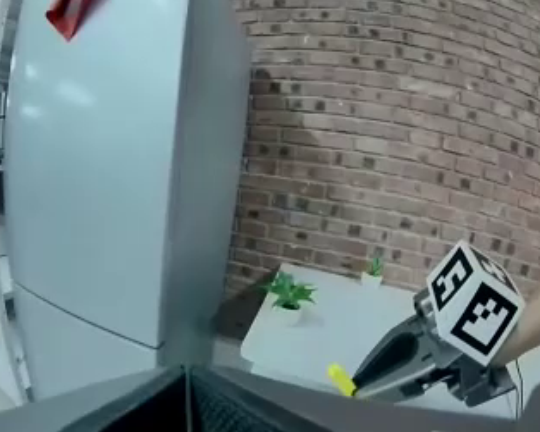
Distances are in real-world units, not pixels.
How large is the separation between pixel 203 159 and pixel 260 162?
441 millimetres

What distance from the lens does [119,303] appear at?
41.2 cm

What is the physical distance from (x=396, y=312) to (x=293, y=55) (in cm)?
89.5

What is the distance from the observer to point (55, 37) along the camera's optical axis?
367 mm

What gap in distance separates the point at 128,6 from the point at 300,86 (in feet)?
2.187

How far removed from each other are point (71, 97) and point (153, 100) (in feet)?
0.639

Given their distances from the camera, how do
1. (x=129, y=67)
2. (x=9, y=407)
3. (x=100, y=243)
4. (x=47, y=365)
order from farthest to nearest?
(x=9, y=407)
(x=47, y=365)
(x=100, y=243)
(x=129, y=67)

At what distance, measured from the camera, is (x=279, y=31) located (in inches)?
35.60

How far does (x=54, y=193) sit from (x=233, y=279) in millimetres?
749

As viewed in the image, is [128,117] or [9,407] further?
[9,407]

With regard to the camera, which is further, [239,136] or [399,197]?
[399,197]

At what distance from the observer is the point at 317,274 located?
0.925m

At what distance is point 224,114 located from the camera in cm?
64.1

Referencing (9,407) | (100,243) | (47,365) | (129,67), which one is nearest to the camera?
(129,67)

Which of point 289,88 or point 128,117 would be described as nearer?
point 128,117

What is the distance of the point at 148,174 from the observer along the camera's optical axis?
0.382m

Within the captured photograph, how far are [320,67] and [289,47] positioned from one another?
13.6 cm

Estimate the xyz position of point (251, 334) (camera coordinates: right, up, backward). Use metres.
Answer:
(-0.025, -0.221, -0.461)

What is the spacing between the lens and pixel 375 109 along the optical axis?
2.945 feet

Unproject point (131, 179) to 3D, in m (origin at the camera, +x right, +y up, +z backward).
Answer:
(-0.223, 0.065, -0.385)

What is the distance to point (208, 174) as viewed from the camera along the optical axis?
23.25 inches

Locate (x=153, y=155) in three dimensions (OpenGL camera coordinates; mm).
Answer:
(-177, 100, -378)

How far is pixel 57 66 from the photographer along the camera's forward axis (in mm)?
376
